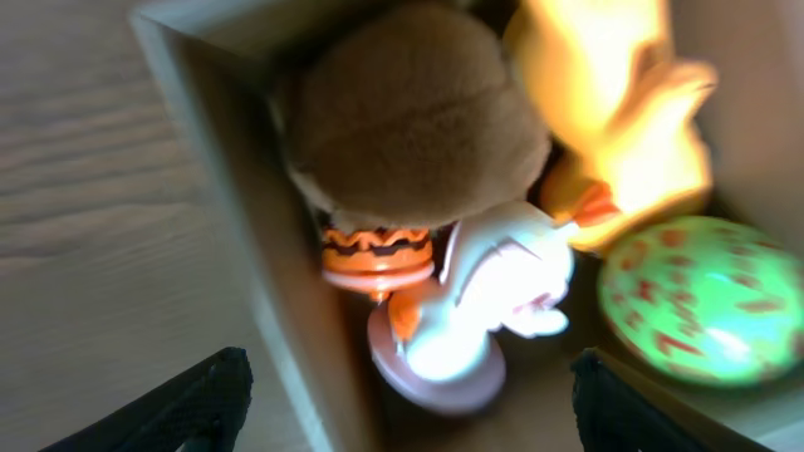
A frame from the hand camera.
Width-wise, the plush at 420,139 comes in at 0.084 m.
